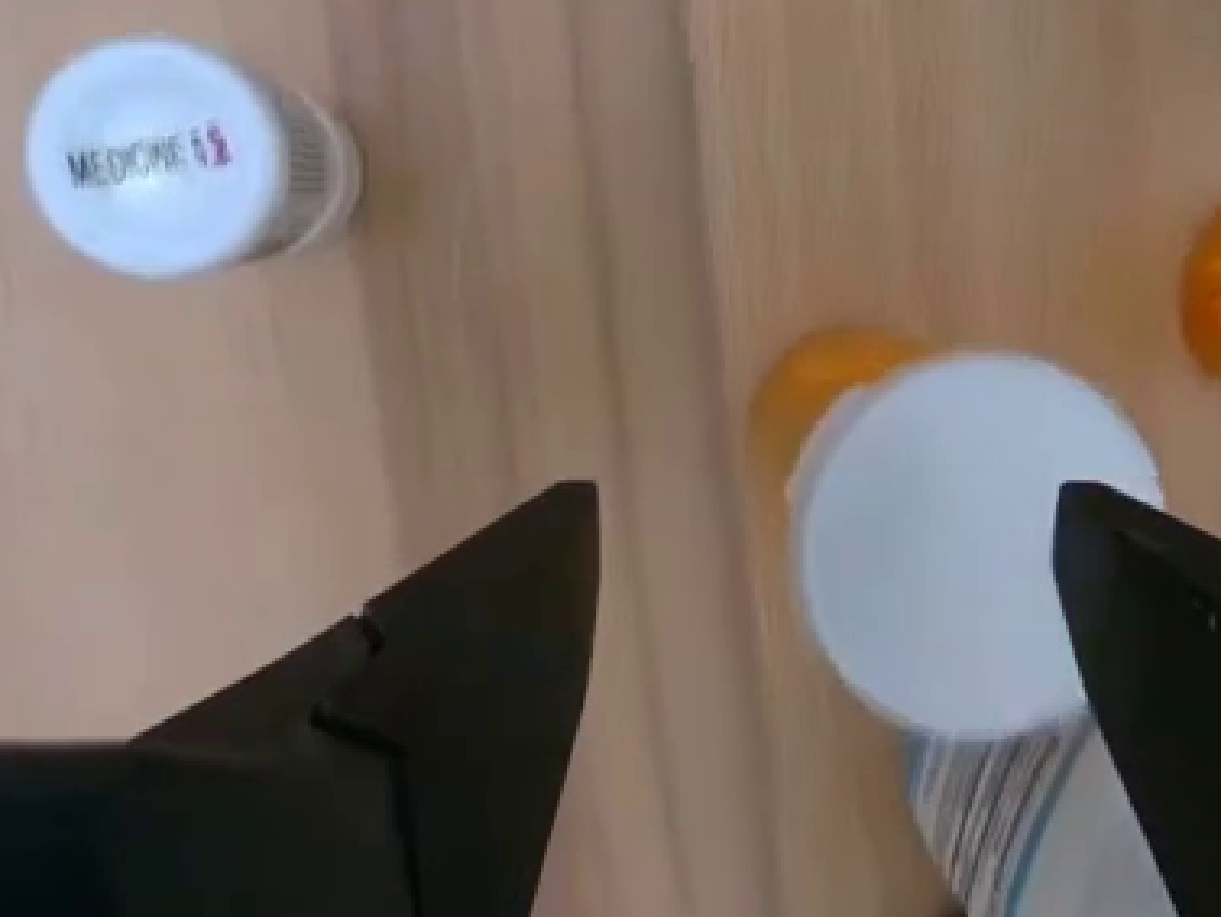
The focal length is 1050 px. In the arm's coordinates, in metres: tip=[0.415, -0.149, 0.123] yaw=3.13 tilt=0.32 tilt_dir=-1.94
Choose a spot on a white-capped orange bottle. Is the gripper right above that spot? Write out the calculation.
White-capped orange bottle: at (937, 545)
Spot straight below the gripper: (825, 498)
Error right in the image ≈ 0.013 m
Error up in the image ≈ -0.006 m
Image right, in the arm's axes = (cos(yaw), sin(yaw)) = (cos(3.13), sin(3.13)) = (-1.000, 0.012)
Image up, in the arm's axes = (-sin(yaw), cos(yaw)) = (-0.012, -1.000)
Move = error right × image right + error up × image up = 0.013 × (-1.000, 0.012) + (-0.006) × (-0.012, -1.000) = (-0.013, 0.006) m
Target = tip + move = (0.415, -0.149) + (-0.013, 0.006) = (0.402, -0.143) m
Length of the move = √((-0.013)² + 0.006²) = 0.014 m
Lined up (within 0.02 m)? 0.014 < 0.02, so yes
